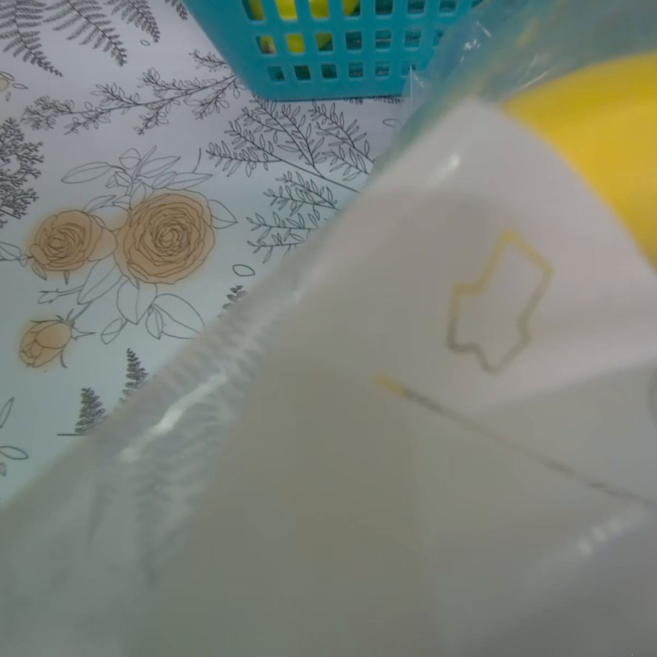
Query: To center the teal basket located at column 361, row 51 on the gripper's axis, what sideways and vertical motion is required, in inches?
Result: left 0.2, up 4.6
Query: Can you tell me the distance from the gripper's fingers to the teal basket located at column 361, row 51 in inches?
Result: 6.5
